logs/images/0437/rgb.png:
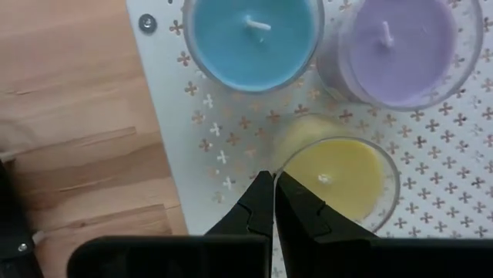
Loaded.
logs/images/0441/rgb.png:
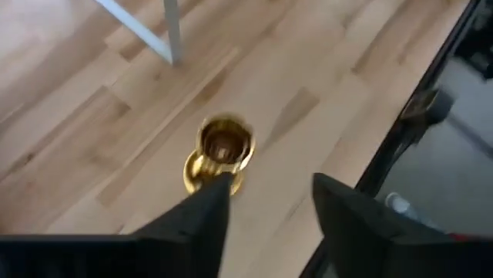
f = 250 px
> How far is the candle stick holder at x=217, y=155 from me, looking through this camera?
approx. 29 centimeters
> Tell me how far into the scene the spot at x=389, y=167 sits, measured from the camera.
approx. 33 centimeters
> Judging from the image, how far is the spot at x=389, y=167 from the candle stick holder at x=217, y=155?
approx. 23 centimeters
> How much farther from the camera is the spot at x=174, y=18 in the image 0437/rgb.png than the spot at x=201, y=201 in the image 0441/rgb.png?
5 centimeters
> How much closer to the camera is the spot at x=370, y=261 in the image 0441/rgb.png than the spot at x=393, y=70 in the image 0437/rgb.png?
4 centimeters
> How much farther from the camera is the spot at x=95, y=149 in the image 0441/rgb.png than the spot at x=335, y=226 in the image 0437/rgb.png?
21 centimeters
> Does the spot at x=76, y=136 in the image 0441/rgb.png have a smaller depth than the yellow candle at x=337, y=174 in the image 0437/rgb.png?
no
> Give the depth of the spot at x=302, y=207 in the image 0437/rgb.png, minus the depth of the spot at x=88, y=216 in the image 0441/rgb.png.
-19 centimeters
